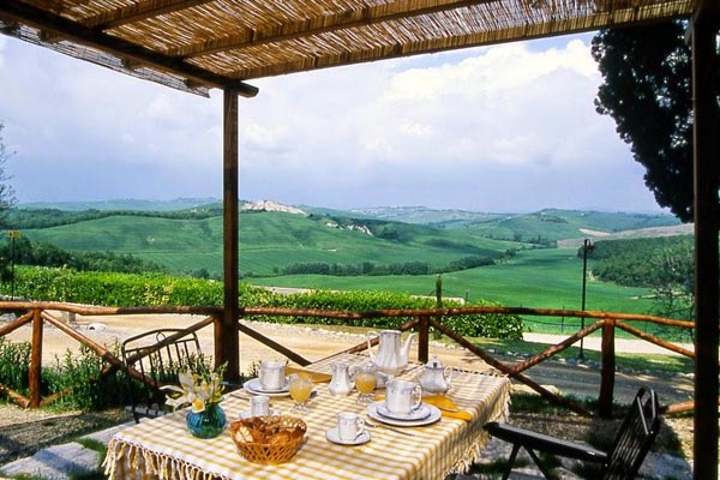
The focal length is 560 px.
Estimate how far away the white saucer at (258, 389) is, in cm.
222.1
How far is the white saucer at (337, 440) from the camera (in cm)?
172.6
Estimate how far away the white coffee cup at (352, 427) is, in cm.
172.0
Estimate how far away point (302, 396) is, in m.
2.029
